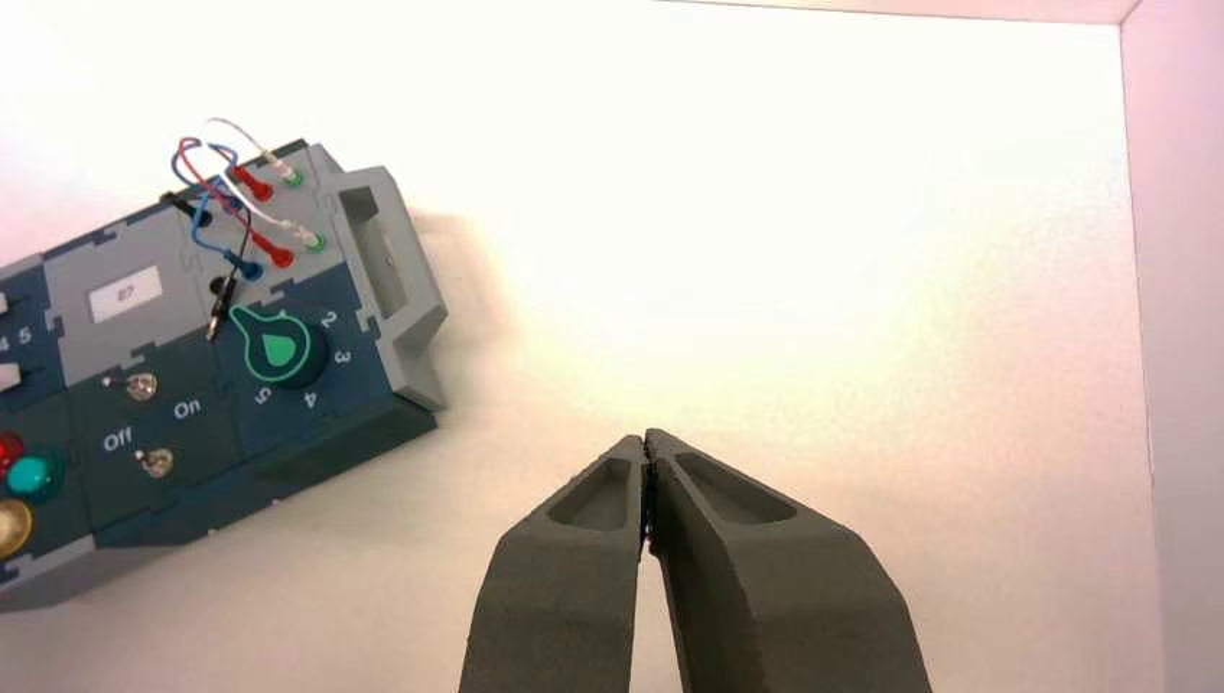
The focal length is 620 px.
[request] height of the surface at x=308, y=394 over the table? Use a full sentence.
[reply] The surface at x=308, y=394 is 3.5 in above the table.
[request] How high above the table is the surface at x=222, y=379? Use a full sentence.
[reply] The surface at x=222, y=379 is 3.5 in above the table.
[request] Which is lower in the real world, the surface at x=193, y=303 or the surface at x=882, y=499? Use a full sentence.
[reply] Of the surface at x=193, y=303 and the surface at x=882, y=499, the surface at x=882, y=499 is lower.
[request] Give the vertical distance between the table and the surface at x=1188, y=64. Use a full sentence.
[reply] Measured up from the table, the surface at x=1188, y=64 is at 2.3 in.
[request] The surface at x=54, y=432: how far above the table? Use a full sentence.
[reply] Relative to the table, the height of the surface at x=54, y=432 is 3.5 in.
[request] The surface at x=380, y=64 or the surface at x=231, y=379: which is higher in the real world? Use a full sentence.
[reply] The one that's higher is the surface at x=231, y=379.
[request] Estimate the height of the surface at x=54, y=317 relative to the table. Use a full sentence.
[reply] The surface at x=54, y=317 is 3.5 in above the table.
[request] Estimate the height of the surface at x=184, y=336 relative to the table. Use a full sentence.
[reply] Relative to the table, the height of the surface at x=184, y=336 is 3.5 in.
